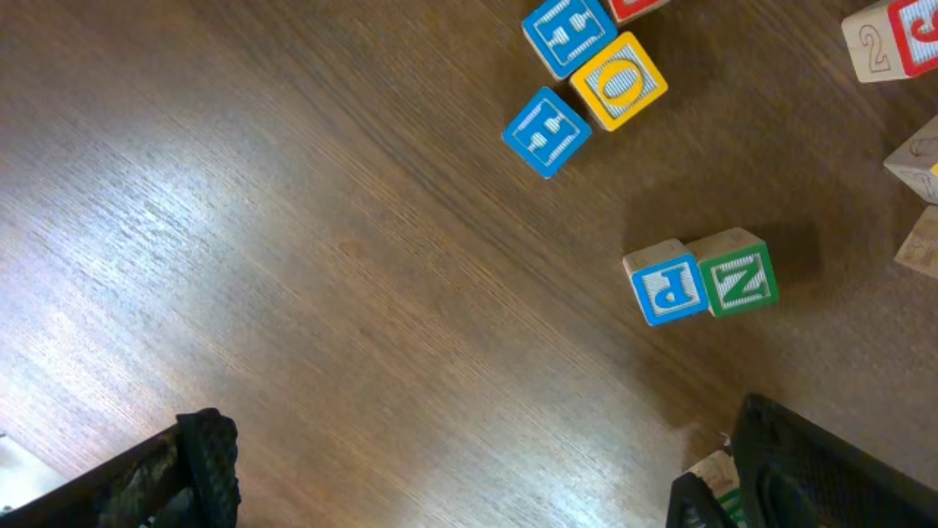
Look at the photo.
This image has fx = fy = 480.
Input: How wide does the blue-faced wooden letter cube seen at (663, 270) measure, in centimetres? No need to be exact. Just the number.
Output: 3
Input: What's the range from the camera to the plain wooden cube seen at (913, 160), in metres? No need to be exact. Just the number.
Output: 0.21
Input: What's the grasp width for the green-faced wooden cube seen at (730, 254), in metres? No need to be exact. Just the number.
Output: 0.03
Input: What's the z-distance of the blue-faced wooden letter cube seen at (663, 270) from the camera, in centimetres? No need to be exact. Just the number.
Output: 22
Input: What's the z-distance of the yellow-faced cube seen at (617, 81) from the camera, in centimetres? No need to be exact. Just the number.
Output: 20
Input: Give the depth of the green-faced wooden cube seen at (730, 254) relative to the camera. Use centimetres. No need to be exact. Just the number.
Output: 22
